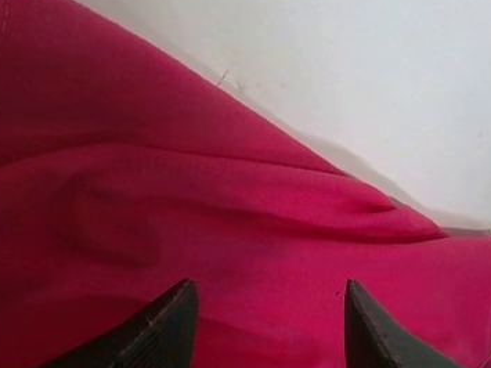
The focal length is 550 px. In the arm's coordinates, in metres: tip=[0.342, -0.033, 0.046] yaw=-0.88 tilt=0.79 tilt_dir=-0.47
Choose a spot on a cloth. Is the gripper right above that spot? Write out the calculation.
Cloth: pixel (47, 172)
Going straight down, the gripper lands at: (203, 242)
Error right in the picture ≈ -0.039 m
Error up in the picture ≈ 0.039 m
Picture right, in the arm's axes = (cos(yaw), sin(yaw)) = (cos(-0.88), sin(-0.88)) = (0.637, -0.771)
Picture up, in the arm's axes = (-sin(yaw), cos(yaw)) = (0.771, 0.637)
Move = error right * picture right + error up * picture up = -0.039 * (0.637, -0.771) + 0.039 * (0.771, 0.637) = (0.005, 0.055) m
Goal = tip + move = (0.342, -0.033) + (0.005, 0.055) = (0.347, 0.022) m
Distance to move = sqrt(0.005^2 + 0.055^2) = 0.055 m
Lined up (within 0.02 m)? 0.055 >= 0.02, so no
